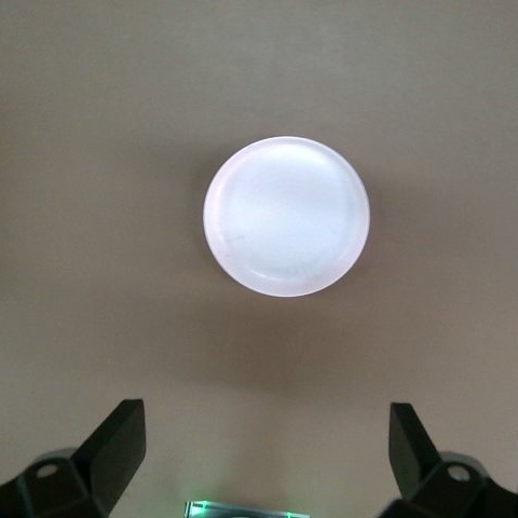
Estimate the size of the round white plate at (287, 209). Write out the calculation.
Real size ≈ 18.5 cm
Edge pixels: (204, 216), (369, 216)
Size in the image = 369 - 204 = 165 px
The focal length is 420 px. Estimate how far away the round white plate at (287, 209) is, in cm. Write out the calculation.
Distance = focal length × real size / size in the image = 420 × 18.5 / 165 = 47.1 cm
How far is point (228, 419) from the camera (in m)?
0.582
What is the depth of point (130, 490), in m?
0.628
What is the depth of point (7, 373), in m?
0.553
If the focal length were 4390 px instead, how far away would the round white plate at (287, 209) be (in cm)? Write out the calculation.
Distance = focal length × real size / size in the image = 4390 × 18.5 / 165 = 492.2 cm
